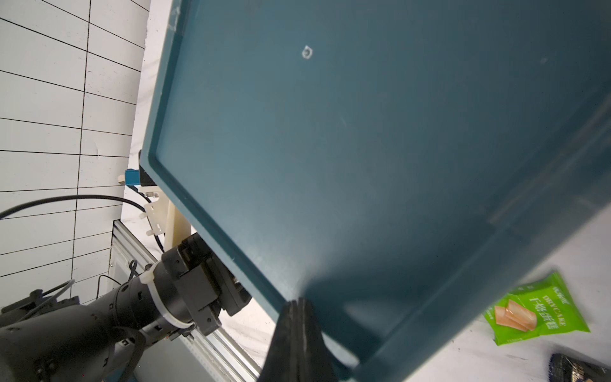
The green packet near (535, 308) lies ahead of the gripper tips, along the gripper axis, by 7.8 centimetres.
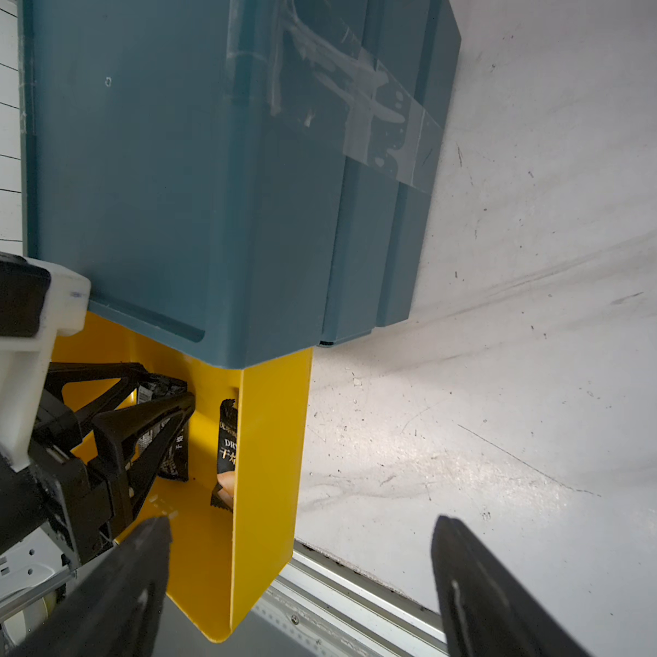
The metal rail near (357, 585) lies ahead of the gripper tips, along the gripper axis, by 16.6 centimetres.
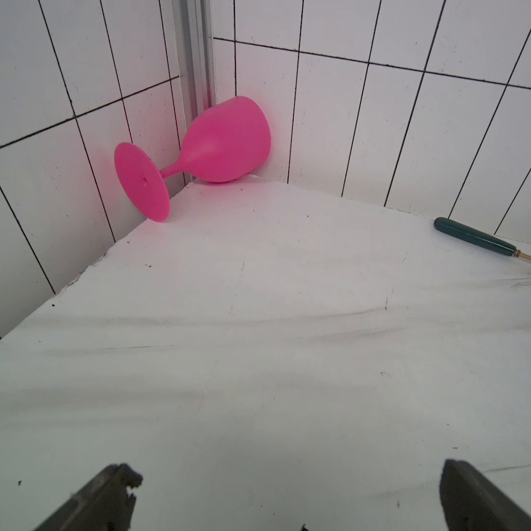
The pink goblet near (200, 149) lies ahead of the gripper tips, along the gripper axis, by 34.4 centimetres.
